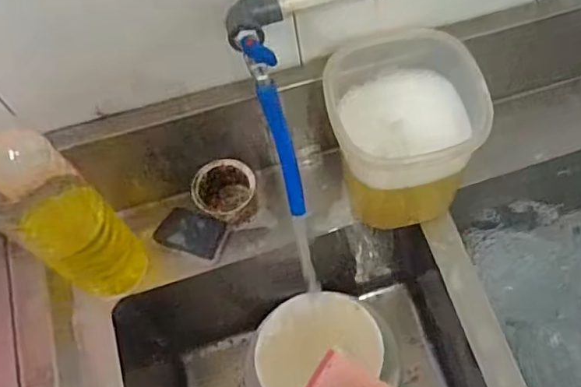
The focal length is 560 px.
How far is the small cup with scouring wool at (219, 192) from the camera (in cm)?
70.7
